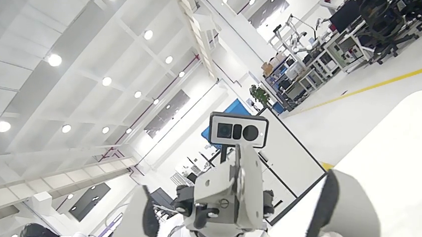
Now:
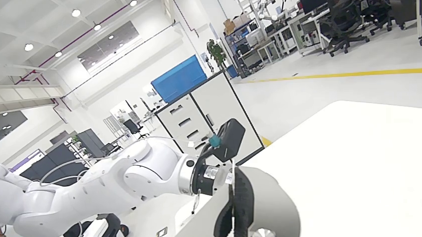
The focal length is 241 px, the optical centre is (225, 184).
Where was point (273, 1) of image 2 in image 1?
[304, 33]
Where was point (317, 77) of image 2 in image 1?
[373, 88]
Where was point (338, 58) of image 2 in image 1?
[388, 63]
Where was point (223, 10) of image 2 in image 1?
[258, 56]
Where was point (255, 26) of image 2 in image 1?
[292, 60]
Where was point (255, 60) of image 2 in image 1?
[299, 91]
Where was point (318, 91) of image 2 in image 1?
[378, 101]
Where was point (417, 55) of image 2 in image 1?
out of view
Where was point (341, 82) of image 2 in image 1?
[403, 85]
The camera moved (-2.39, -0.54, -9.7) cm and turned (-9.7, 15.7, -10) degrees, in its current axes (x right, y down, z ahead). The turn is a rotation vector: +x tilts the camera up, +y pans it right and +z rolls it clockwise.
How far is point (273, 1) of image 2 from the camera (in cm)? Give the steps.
Same point in image 1: (304, 33)
Lens distortion: too large to triangulate
Depth ~ 566.0 cm
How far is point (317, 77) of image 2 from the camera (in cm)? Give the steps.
Same point in image 1: (373, 88)
Lens distortion: small
Corrected for the turn = (373, 88) rotated by (9.7, -15.7, 10) degrees = (317, 74)
Shift in y = 74 - 77 = -3 px, too small to triangulate
Depth ~ 361.5 cm
